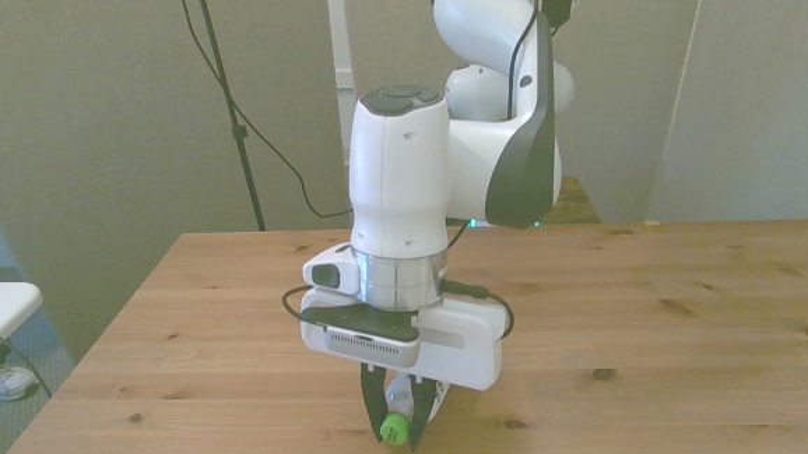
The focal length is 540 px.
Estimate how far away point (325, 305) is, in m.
0.528
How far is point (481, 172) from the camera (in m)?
0.486
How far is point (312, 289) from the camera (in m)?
0.513
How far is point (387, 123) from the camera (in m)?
0.414
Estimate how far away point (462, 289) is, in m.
0.480
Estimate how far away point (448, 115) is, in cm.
43.8
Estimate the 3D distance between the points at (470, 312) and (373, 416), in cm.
17.0
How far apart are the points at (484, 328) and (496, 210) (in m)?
0.109
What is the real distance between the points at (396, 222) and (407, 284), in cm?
5.5
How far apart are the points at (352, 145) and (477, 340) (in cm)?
19.5
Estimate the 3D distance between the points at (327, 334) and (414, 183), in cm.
19.3
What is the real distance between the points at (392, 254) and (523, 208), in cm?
12.9
